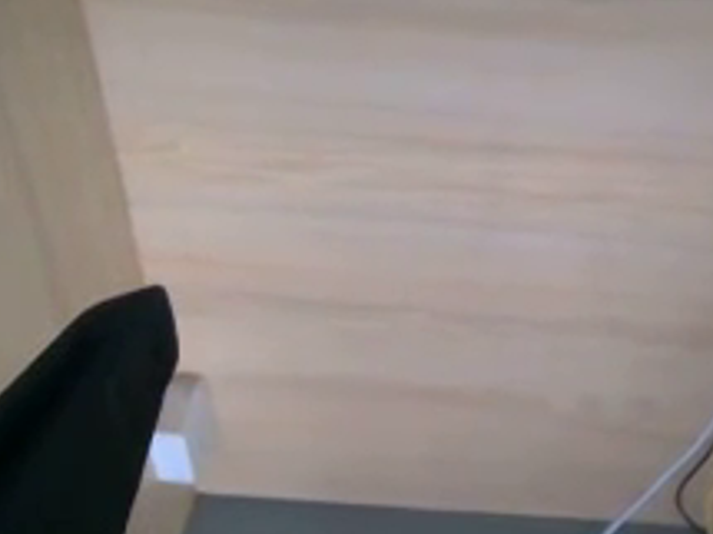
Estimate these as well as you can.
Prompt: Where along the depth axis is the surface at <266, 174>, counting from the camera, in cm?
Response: 101.6 cm, roughly.

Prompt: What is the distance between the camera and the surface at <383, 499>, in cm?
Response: I'd estimate 131.5 cm.

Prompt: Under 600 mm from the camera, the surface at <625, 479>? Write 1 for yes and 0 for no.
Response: 0

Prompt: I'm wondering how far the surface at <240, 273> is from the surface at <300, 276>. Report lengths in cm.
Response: The distance is about 5.7 cm.

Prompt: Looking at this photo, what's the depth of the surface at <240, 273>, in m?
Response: That's 1.101 m.

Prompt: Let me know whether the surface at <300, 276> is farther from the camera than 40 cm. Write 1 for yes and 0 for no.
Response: 1

